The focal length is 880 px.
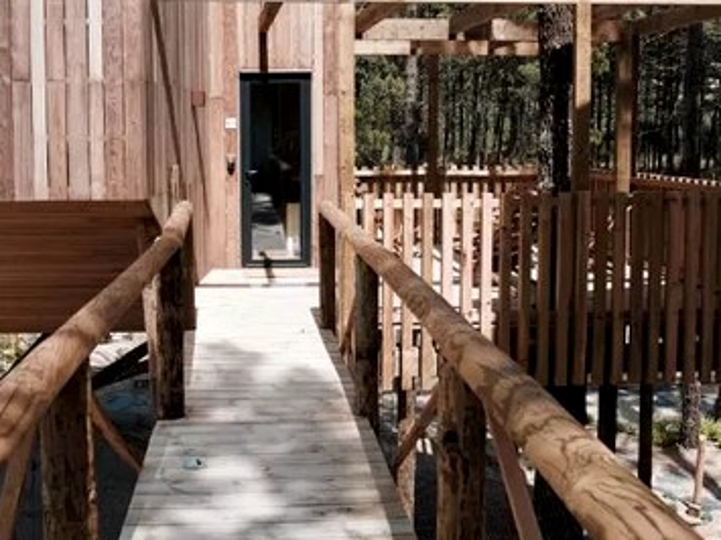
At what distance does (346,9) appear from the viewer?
6.49 meters

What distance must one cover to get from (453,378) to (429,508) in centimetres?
862

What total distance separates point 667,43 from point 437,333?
33.5m

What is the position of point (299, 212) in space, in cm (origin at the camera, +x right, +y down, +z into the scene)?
(-80, -75, 1127)

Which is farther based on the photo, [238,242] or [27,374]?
[238,242]

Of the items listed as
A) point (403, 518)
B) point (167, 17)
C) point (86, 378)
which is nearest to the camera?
point (86, 378)

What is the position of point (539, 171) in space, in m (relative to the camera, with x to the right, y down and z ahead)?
(2.77, -1.57, 14.04)

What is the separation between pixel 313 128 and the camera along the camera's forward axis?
1116 centimetres

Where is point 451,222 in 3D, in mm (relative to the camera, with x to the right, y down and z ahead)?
(668, -366, 6631)

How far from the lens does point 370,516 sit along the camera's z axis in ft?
13.5

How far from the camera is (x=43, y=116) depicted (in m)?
6.15

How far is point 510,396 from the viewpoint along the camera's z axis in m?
2.19

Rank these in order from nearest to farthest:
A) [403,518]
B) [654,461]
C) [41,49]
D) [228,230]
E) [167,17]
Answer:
[403,518], [41,49], [167,17], [228,230], [654,461]

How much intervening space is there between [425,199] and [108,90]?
8.24 feet

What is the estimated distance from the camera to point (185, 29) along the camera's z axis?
890cm

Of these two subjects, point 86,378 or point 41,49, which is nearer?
point 86,378

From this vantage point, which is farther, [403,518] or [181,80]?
[181,80]

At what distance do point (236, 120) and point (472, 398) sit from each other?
340 inches

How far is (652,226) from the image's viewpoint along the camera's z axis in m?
6.72

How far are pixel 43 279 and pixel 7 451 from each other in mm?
6651

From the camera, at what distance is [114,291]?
3.16 metres

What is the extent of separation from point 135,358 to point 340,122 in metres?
5.30

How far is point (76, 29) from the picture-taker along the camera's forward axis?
610cm
